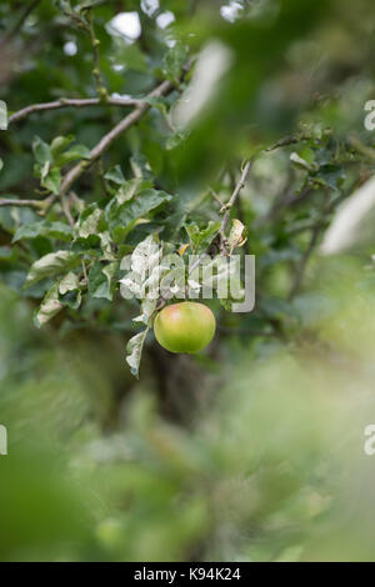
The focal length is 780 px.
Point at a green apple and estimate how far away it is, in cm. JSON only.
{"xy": [185, 327], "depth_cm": 83.8}
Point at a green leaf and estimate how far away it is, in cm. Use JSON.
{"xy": [51, 266], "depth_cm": 94.2}
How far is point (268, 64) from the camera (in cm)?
48.6
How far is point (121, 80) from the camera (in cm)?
129.7
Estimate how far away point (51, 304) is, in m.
0.916
